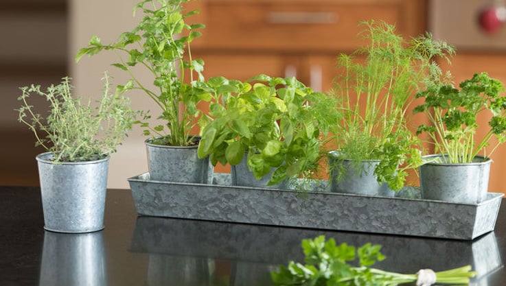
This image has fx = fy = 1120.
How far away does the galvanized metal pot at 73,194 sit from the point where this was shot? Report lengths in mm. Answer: 1725 millimeters.
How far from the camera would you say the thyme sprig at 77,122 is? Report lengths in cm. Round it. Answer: 173 centimeters.
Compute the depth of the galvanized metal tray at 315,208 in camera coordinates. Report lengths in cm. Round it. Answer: 175 centimeters.
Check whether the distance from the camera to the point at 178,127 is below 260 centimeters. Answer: Yes.
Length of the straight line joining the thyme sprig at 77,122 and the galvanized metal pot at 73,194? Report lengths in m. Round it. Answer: 0.11 meters.
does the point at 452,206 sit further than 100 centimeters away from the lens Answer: Yes.
